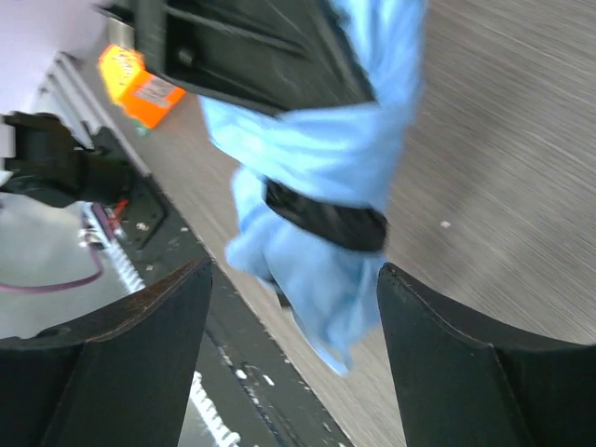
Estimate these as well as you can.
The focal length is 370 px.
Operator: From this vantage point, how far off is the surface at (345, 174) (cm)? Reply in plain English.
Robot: The surface at (345, 174) lies at roughly 13.2 cm from the camera.
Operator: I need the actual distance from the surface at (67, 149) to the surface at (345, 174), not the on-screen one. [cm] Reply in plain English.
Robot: The real-world distance between the surface at (67, 149) and the surface at (345, 174) is approximately 38.1 cm.
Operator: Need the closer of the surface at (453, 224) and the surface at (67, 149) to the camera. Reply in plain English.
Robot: Looking at the surface at (453, 224) and the surface at (67, 149), the camera sits closer to the surface at (453, 224).
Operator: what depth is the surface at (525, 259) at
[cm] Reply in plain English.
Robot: The surface at (525, 259) sits 26.4 cm from the camera.
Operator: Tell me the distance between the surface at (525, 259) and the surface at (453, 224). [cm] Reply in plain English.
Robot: The straight-line distance between the surface at (525, 259) and the surface at (453, 224) is 5.6 cm.
